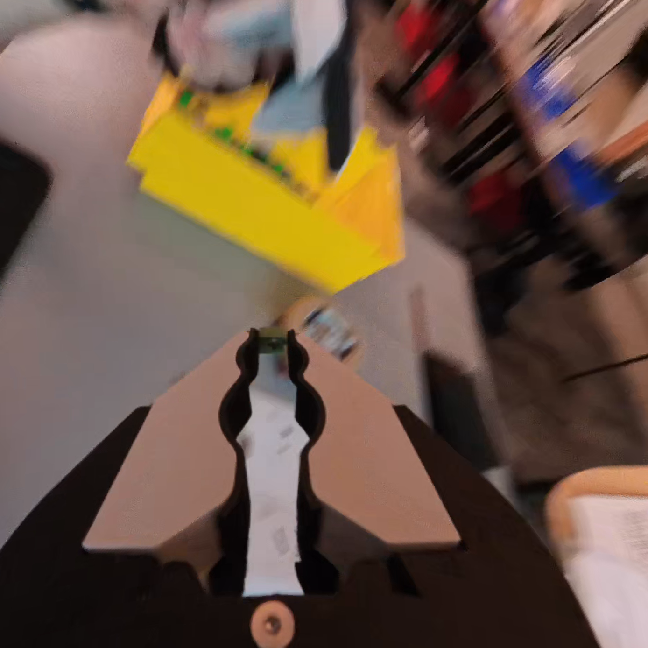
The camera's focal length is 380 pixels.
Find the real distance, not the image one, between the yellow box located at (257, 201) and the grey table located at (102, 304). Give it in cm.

18.2

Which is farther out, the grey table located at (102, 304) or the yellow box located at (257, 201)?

yellow box

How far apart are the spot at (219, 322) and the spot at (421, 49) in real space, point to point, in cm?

464.3

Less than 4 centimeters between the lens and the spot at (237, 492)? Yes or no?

No.

